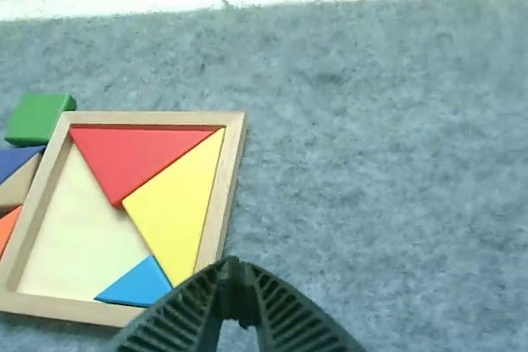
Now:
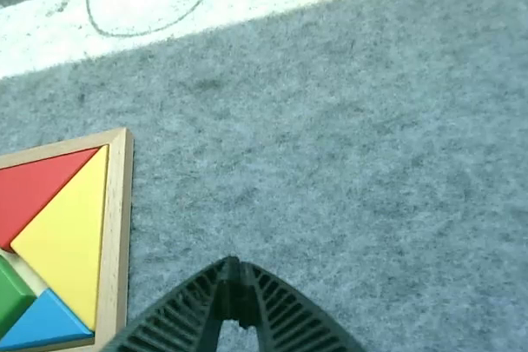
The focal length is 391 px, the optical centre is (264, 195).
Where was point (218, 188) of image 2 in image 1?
[325, 183]
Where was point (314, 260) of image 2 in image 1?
[412, 274]
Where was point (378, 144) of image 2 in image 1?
[495, 174]
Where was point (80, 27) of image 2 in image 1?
out of view
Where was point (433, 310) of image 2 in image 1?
[525, 350]
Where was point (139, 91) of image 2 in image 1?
[258, 72]
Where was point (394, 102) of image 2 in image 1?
[520, 134]
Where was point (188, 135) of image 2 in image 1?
[302, 125]
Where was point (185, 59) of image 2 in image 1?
[308, 48]
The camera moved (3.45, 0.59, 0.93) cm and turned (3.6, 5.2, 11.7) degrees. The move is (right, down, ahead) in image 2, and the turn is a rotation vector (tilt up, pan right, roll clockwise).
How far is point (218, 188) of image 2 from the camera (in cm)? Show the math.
Match in image 1: (325, 183)
Lens distortion: small
Without the rotation = (325, 183) rotated by (-3.6, -5.2, -11.7) degrees = (288, 199)
Disparity in x = 288 - 218 = 70 px
Pixels from centre = 288 - 264 = 24 px
Depth = (focal length × move right - pixels from centre × move ahead) / disparity = (391 × 3.45 - 24 × 0.93) / 70 = (1348.95 - 22.32) / 70 = 1326.63 / 70 = 19.0 cm
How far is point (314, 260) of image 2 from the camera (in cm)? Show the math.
Match in image 1: (412, 274)
Lens distortion: small
Without the rotation = (412, 274) rotated by (-3.6, -5.2, -11.7) degrees = (389, 269)
Disparity in x = 389 - 314 = 75 px
Pixels from centre = 389 - 264 = 125 px
Depth = (focal length × move right - pixels from centre × move ahead) / disparity = (391 × 3.45 - 125 × 0.93) / 75 = (1348.95 - 116.25) / 75 = 1232.7 / 75 = 16.4 cm
